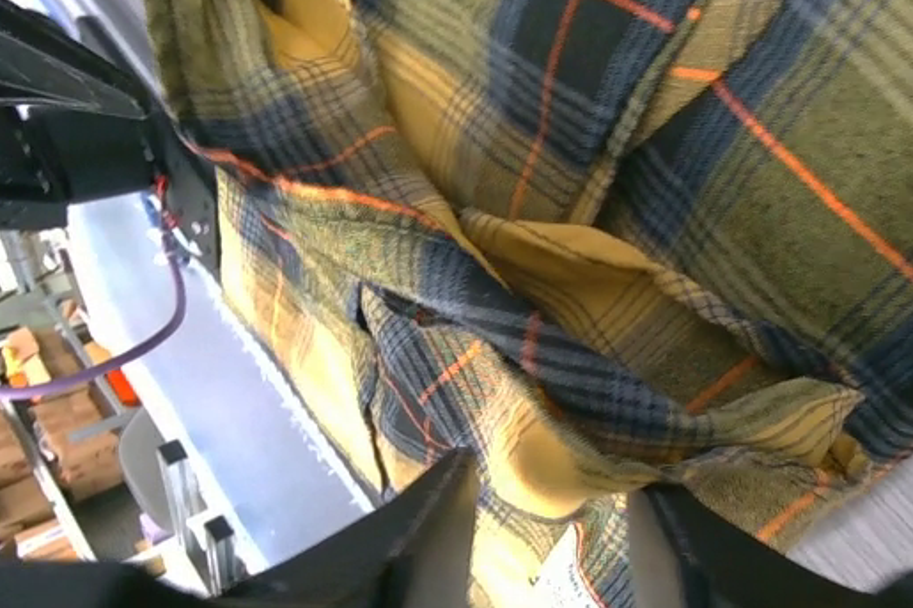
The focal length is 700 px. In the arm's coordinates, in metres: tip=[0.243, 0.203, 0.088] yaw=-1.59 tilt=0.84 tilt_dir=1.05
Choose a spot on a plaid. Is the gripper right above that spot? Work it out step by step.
Plaid: pixel (725, 226)
Where the gripper would land: (548, 464)
Offset right in the picture ≈ 0.005 m
Offset up in the picture ≈ 0.042 m
Picture right, in the arm's axes = (cos(yaw), sin(yaw)) = (cos(-1.59), sin(-1.59)) = (-0.019, -1.000)
Picture up, in the arm's axes = (-sin(yaw), cos(yaw)) = (1.000, -0.019)
Move = offset right * picture right + offset up * picture up = 0.005 * (-0.019, -1.000) + 0.042 * (1.000, -0.019) = (0.042, -0.006) m
Target = tip + move = (0.243, 0.203) + (0.042, -0.006) = (0.285, 0.197) m
Distance to move = sqrt(0.042^2 + (-0.006)^2) = 0.042 m
Lined up (within 0.02 m)? 0.042 >= 0.02, so no
